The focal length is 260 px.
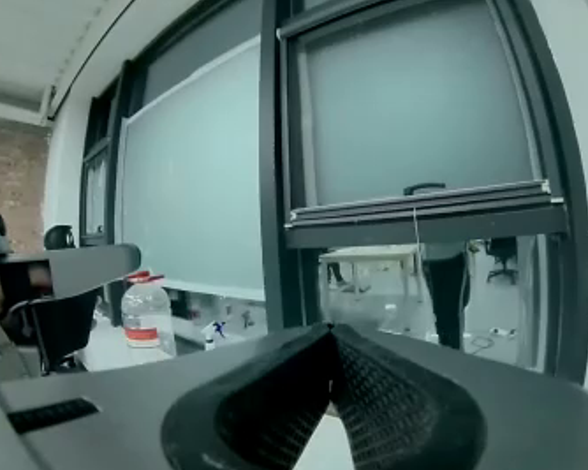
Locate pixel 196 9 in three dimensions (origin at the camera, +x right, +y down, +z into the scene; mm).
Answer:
(-700, -1445, 1355)

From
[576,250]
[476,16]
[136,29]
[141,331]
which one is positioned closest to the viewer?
[576,250]

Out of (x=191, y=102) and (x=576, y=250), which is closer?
(x=576, y=250)

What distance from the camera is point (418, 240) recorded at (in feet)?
2.25

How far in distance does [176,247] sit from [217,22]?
1.37 metres

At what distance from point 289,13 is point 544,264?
1414 millimetres

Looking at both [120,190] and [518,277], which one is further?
[120,190]

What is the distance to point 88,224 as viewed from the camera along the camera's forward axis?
7.573 feet

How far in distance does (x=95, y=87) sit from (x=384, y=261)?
306.0 centimetres

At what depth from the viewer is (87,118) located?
2.29 m

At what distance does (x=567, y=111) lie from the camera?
39.4 cm

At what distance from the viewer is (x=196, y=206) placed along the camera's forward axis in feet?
4.32

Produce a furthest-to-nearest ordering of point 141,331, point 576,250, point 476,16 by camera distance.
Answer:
point 141,331 > point 476,16 > point 576,250

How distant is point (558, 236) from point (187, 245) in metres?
1.52

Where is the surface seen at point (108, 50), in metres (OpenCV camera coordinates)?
(-1.599, -1.443, 1.682)

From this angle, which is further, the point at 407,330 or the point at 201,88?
the point at 201,88

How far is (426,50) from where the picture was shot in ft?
2.21

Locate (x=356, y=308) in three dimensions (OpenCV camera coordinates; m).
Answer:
(0.220, 0.271, 0.940)

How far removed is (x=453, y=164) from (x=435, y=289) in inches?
15.84

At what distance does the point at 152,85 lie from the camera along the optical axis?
1.73 metres

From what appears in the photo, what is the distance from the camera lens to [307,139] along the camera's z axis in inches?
37.07

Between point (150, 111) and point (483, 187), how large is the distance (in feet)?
6.49

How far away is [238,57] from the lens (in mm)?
1138
